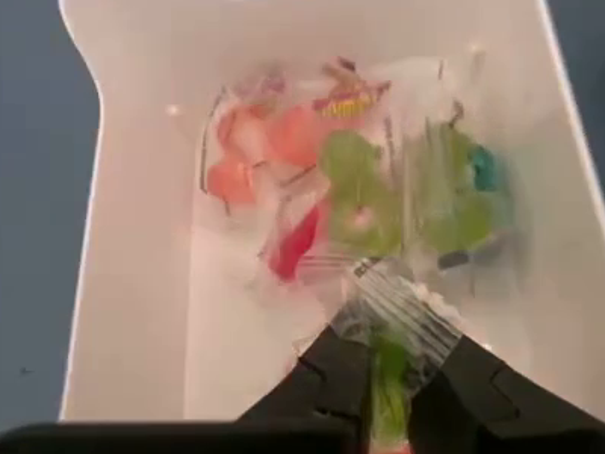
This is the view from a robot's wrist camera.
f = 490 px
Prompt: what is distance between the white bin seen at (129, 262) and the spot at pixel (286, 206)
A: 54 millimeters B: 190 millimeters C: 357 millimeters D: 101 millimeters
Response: A

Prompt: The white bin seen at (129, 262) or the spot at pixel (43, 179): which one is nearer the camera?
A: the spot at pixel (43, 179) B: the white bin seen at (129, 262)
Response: B

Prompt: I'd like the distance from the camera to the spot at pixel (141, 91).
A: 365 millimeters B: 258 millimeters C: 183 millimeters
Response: C

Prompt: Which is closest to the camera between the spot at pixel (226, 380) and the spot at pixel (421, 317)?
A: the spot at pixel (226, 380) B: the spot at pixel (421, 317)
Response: B

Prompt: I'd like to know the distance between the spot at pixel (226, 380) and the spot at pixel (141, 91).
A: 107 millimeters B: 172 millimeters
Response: A

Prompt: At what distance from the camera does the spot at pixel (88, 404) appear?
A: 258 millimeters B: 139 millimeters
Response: B

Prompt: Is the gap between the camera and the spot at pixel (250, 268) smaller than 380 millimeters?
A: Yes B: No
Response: A

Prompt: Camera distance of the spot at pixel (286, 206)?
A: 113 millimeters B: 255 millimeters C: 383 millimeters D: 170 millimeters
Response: D

